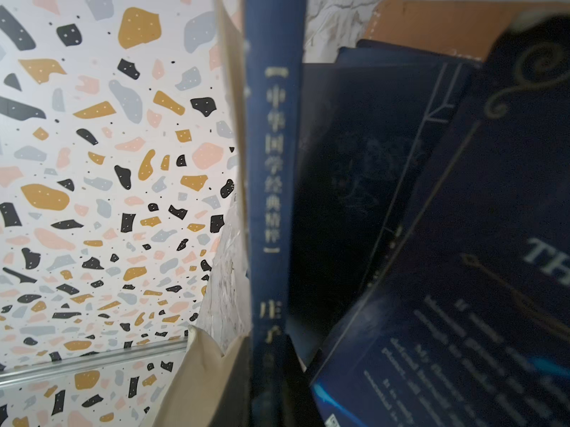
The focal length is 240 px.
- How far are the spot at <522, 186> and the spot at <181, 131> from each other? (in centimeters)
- Approx. 45.2 cm
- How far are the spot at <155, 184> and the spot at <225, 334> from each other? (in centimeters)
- Approx. 32.1 cm
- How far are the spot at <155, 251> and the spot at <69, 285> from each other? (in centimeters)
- Approx. 20.8 cm
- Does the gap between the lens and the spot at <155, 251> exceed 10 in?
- Yes
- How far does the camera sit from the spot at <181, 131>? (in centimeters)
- Approx. 42.0 cm
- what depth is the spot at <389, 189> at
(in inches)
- Approx. 4.7 in
